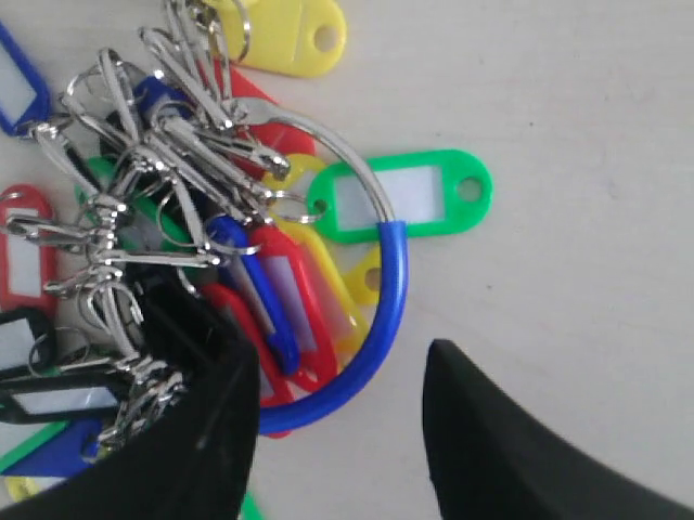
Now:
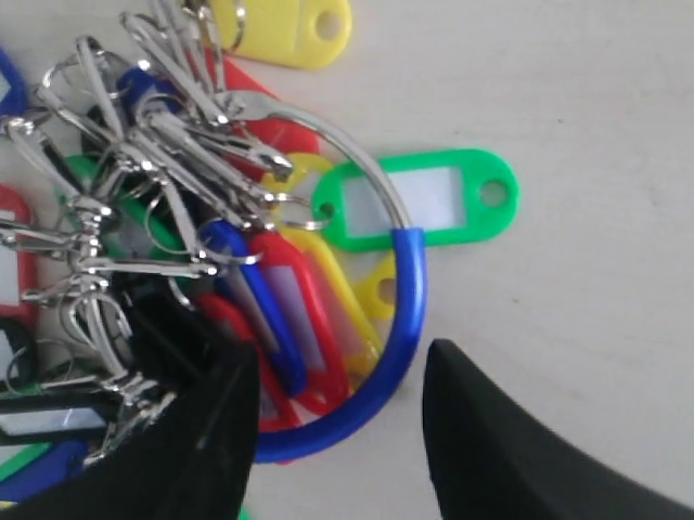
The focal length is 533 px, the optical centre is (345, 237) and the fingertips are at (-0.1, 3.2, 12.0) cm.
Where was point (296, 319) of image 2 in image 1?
[290, 305]
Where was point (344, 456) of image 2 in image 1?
[333, 431]
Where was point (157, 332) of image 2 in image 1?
[166, 317]
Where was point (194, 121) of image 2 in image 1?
[203, 126]
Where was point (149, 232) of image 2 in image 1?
[160, 227]
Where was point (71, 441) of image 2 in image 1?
[86, 420]
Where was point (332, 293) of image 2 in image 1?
[323, 281]
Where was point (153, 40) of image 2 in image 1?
[168, 52]
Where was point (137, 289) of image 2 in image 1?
[148, 279]
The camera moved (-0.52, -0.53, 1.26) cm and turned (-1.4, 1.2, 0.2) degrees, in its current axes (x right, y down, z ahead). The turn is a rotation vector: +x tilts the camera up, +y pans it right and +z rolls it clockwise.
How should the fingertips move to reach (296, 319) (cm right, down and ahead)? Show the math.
In image 1: (290, 305)
Lens distortion: small
Corrected for the turn = (290, 305) rotated by (1.4, -1.2, -0.2) degrees = (279, 292)
Shift in y = 292 - 319 = -27 px
Pixels from centre = 292 - 237 = 55 px
Depth = (focal length * move down - pixels from centre * move ahead) / shift = (533 * (-0.53) - 55 * 1.26) / (-27) = (-282.49 - 69.3) / (-27) = -351.79 / (-27) = 13.0 cm
Right of the camera = (x - centre x) * depth / focal length = (296 - 345) * 13.0 / 533 = -1.2 cm
Down from the camera = (y - centre y) * depth / focal length = (319 - 237) * 13.0 / 533 = 2.0 cm
Offset = (right, down, depth) - fingertips = (-1.2, 2.0, 13.0) - (-0.1, 3.2, 12.0) = (-1.1, -1.2, 1.0) cm
Between the fingers? maybe
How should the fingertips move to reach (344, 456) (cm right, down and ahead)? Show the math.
In image 1: (333, 431)
Lens distortion: small
Corrected for the turn = (333, 431) rotated by (1.4, -1.2, -0.2) degrees = (323, 417)
Shift in y = 417 - 456 = -39 px
Pixels from centre = 417 - 237 = 180 px
Depth = (focal length * move down - pixels from centre * move ahead) / shift = (533 * (-0.53) - 180 * 1.26) / (-39) = (-282.49 - 226.8) / (-39) = -509.29 / (-39) = 13.1 cm
Right of the camera = (x - centre x) * depth / focal length = (344 - 345) * 13.1 / 533 = 0.0 cm
Down from the camera = (y - centre y) * depth / focal length = (456 - 237) * 13.1 / 533 = 5.4 cm
Offset = (right, down, depth) - fingertips = (0.0, 5.4, 13.1) - (-0.1, 3.2, 12.0) = (0.1, 2.2, 1.1) cm
Between the fingers? no
